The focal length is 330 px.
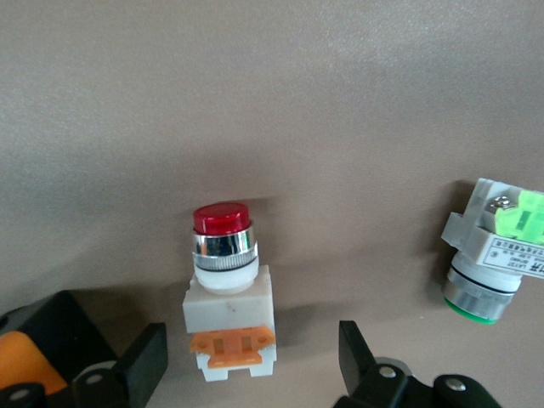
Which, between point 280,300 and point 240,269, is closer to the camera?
point 240,269

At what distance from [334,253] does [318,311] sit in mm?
33

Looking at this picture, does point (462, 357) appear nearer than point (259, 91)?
No

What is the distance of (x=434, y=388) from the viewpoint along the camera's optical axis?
10.0cm

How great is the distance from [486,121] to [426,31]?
4.9 centimetres

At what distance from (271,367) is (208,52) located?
14.2 cm

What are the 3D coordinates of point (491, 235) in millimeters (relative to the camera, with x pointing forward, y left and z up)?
(134, -89, -11)

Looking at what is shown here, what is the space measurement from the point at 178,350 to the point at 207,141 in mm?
110

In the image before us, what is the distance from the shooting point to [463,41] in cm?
13.9

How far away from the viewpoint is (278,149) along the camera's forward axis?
0.481 feet

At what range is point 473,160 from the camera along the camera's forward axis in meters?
0.154

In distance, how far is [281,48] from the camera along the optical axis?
5.32 inches

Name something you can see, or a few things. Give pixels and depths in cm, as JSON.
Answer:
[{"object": "small red-capped white button", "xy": [228, 293], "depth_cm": 13.7}]

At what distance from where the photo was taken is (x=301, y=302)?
0.554 ft

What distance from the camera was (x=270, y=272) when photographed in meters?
0.163

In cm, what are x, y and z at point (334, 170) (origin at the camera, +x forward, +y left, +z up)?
(15.1, -2.7, 1.7)

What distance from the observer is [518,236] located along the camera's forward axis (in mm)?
135

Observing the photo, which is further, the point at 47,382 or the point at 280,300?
the point at 280,300
